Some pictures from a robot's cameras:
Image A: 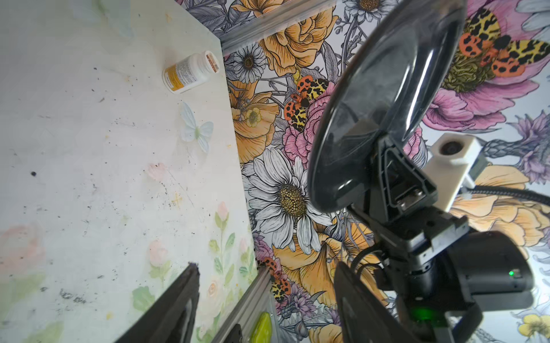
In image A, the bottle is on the left.
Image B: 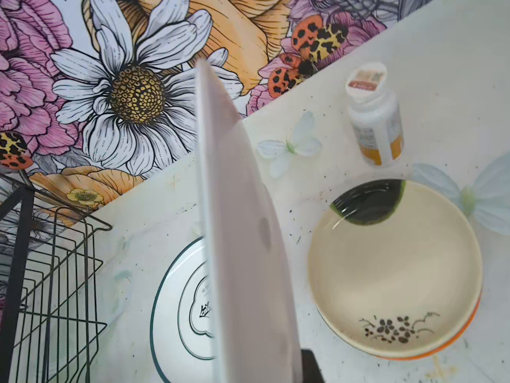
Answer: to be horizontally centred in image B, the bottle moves left.
